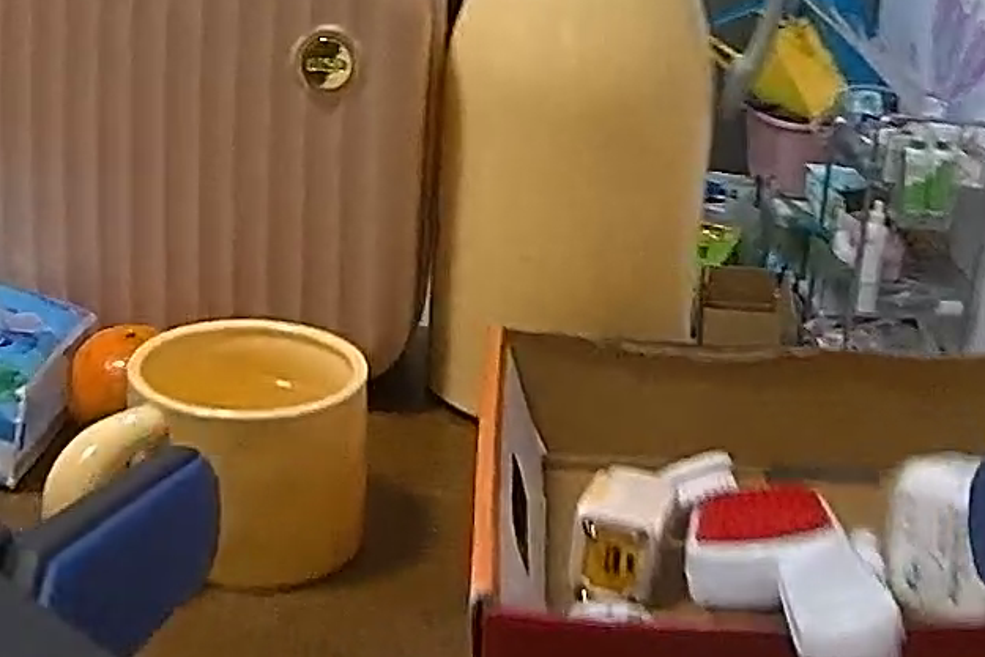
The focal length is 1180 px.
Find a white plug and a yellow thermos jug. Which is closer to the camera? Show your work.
White plug: at (620, 536), depth ≈ 42.6 cm
Yellow thermos jug: at (580, 126), depth ≈ 56.3 cm
Comparison: 42.6 < 56.3
Closer to the camera: white plug
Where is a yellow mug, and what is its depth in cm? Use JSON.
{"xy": [273, 449], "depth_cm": 40.8}
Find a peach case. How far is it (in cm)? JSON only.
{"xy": [155, 111], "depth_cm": 54.4}
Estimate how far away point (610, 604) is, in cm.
42.6
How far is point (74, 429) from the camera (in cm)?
51.3
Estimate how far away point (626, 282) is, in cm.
58.6
